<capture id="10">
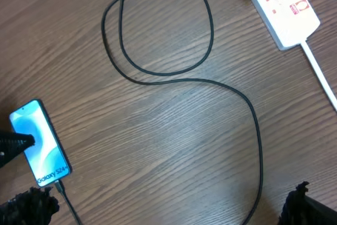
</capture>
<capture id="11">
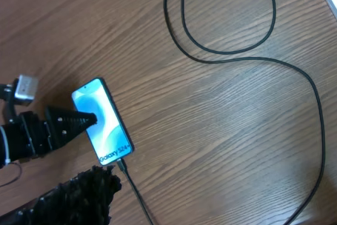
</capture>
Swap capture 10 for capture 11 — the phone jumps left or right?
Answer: Right.
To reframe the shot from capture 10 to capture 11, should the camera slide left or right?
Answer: Left.
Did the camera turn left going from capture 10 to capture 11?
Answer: Yes.
